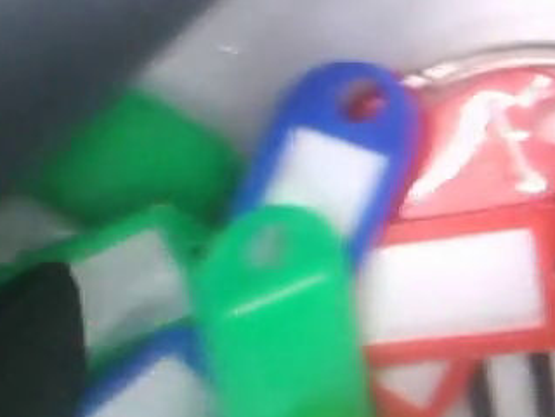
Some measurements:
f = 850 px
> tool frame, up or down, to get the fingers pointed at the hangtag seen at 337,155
Up
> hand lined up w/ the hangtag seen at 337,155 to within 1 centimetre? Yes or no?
No
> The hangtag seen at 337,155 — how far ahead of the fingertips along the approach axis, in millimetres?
16 millimetres
